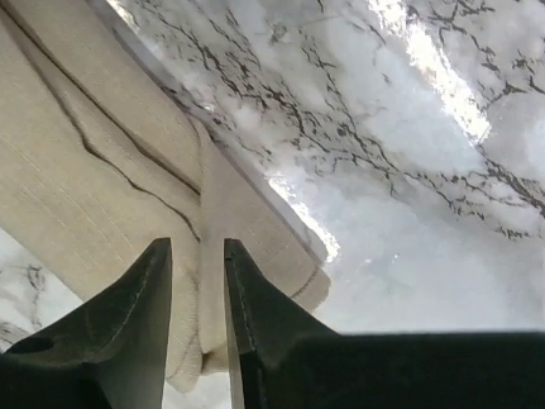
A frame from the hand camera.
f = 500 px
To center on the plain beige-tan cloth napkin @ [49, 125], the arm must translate left.
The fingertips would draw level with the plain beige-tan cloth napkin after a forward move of 52 mm.
